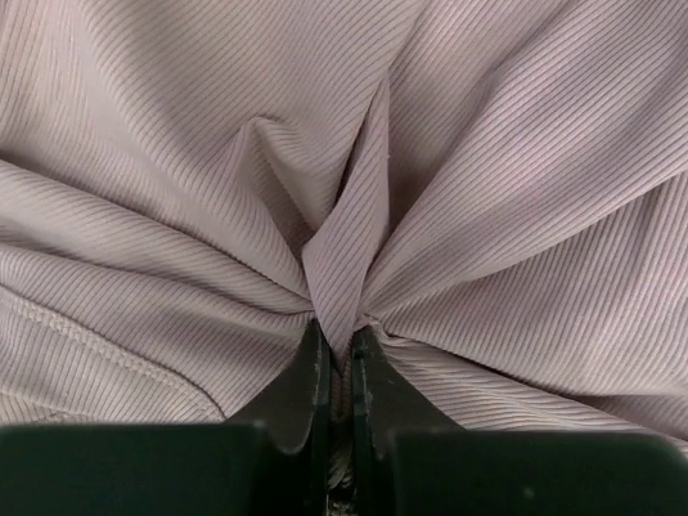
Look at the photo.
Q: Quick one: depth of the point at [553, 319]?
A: 13 centimeters
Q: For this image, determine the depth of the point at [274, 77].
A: 13 centimeters
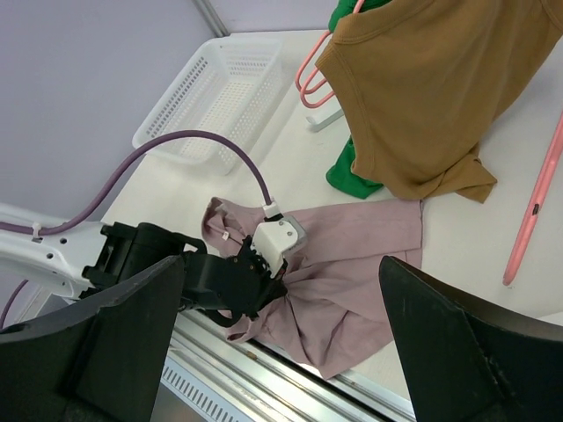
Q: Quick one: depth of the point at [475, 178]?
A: 52 centimeters
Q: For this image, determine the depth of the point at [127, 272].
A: 35 centimeters
